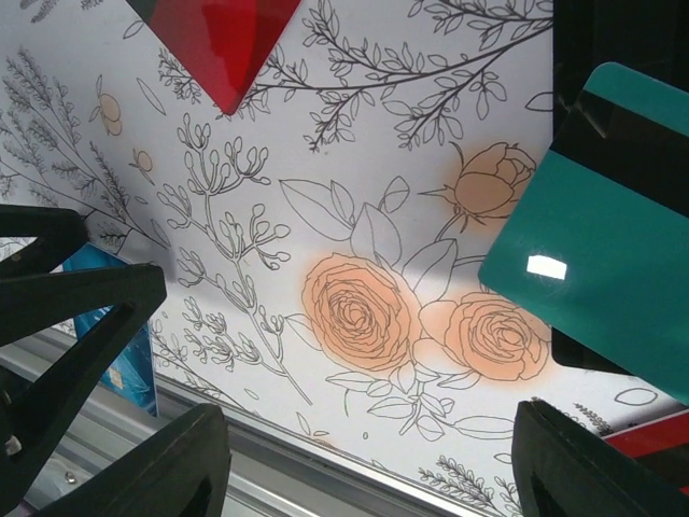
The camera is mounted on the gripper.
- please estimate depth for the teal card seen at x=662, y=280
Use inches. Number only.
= 3.6
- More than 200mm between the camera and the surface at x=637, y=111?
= No.
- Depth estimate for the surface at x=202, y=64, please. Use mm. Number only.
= 130
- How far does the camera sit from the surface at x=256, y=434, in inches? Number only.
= 7.5
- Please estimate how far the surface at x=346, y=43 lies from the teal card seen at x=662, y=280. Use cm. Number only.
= 8.6
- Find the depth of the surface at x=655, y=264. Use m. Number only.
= 0.090
